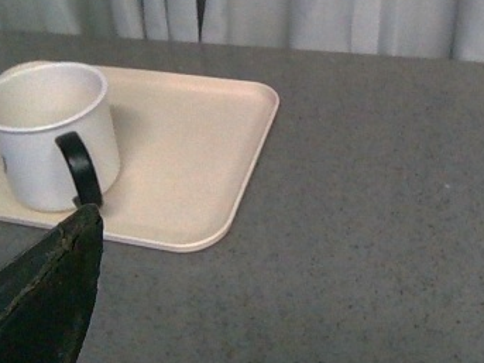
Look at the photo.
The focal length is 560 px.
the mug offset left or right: left by 21 centimetres
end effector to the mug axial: 32 centimetres
